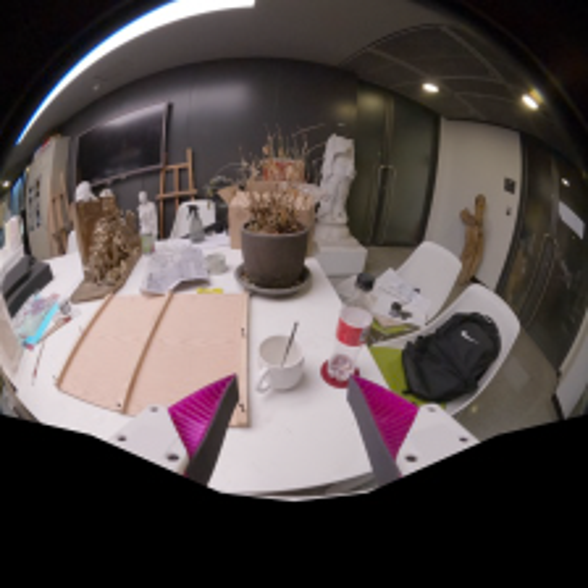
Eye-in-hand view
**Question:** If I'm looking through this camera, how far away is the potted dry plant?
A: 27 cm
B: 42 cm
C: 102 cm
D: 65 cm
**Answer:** D

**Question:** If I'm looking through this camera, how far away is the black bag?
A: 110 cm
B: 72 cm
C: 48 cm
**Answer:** B

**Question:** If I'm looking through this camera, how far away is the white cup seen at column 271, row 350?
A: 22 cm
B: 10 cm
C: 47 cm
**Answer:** C

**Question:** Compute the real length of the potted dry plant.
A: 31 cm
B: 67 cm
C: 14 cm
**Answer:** A

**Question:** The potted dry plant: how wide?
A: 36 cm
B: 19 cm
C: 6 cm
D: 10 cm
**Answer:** B

